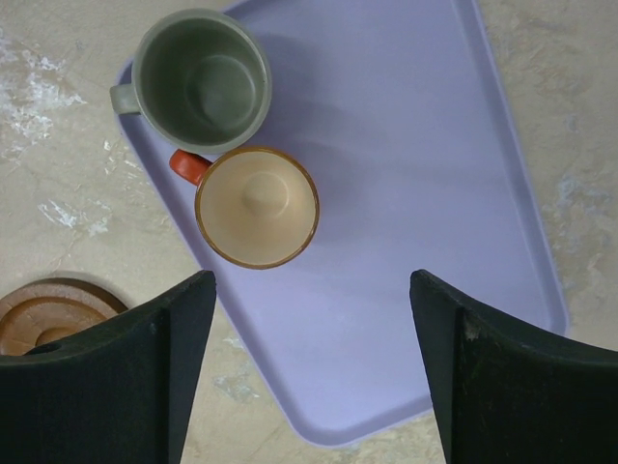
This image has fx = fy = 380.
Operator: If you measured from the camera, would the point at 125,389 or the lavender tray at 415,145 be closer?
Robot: The point at 125,389 is in front.
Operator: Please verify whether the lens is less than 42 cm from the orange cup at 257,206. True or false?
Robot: True
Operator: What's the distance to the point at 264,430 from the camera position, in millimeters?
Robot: The point at 264,430 sits about 303 mm away.
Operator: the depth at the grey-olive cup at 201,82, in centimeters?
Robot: Looks like 22.3 cm.
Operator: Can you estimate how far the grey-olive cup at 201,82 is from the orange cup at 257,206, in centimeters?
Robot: Straight line: 8.0 cm.
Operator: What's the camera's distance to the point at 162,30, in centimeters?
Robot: Maybe 17.5 cm.
